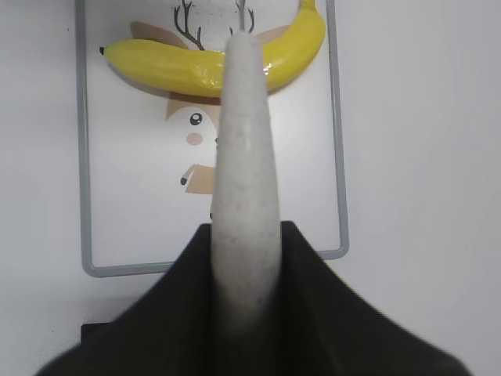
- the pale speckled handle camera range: 4 inches
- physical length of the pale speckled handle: 3 inches
